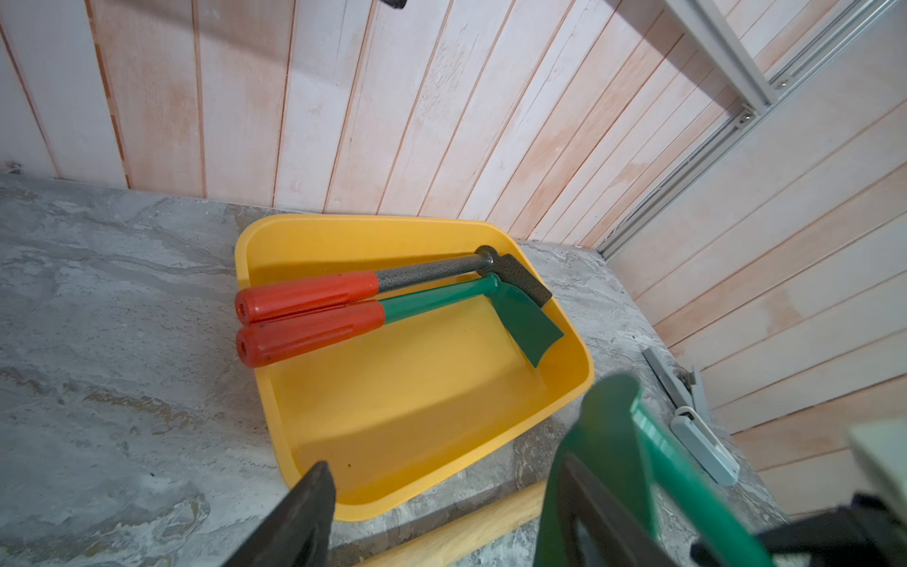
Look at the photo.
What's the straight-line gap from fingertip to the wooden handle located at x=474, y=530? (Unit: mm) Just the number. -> 216
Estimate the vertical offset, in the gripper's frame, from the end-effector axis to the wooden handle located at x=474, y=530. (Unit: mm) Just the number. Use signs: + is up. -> -196
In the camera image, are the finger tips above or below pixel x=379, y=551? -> above
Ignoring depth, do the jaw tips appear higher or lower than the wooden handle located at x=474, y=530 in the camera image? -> higher
